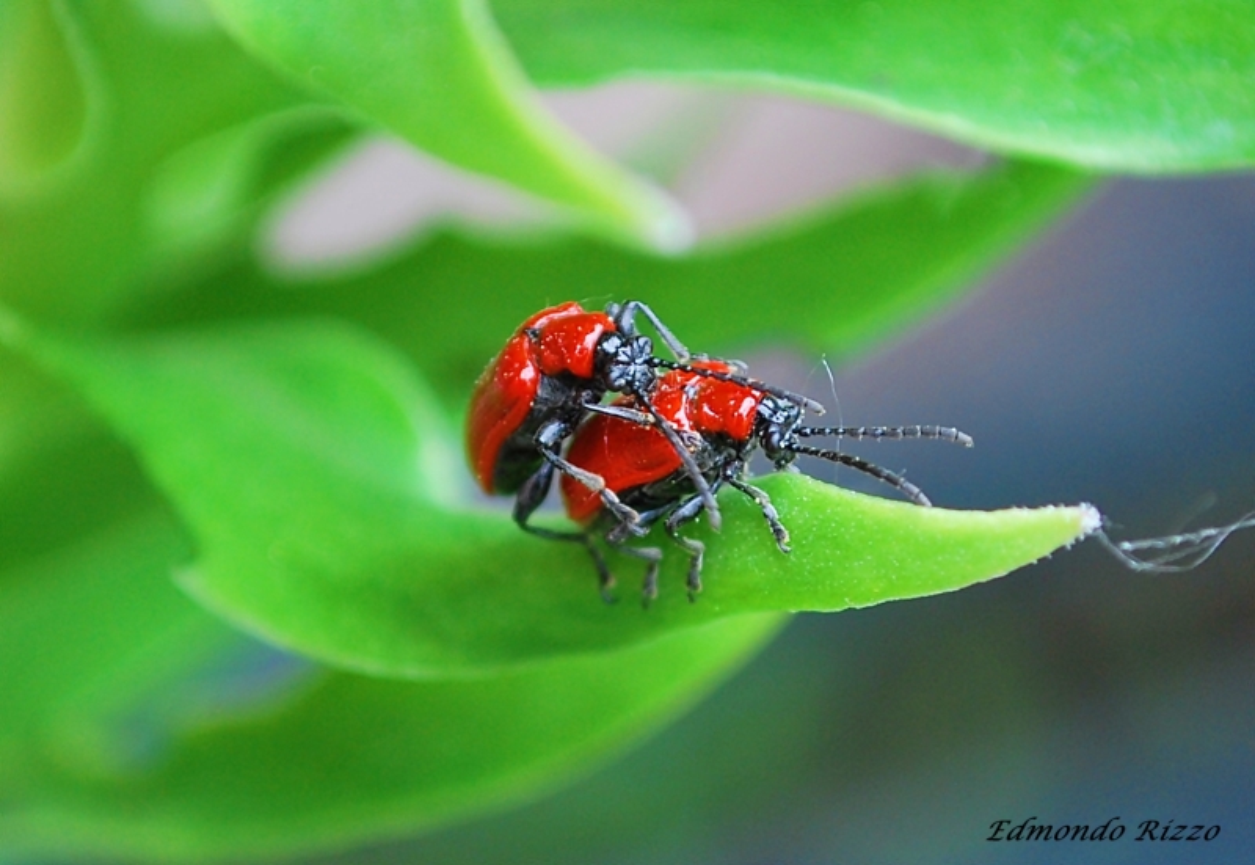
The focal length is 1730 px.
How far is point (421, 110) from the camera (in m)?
0.039
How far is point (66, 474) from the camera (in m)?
0.056
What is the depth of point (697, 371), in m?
0.049
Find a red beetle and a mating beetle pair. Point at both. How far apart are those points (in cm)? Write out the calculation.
Red beetle: pixel (716, 456), depth ≈ 4.7 cm
Mating beetle pair: pixel (640, 434), depth ≈ 4.8 cm
Difference in the image plane ≈ 0.2 cm
Depth difference = 4.8 − 4.7 = 0.1 cm
Total distance = √(difference in the image plane² + depth difference²) = √(0.2² + 0.1²) = 0.2 cm
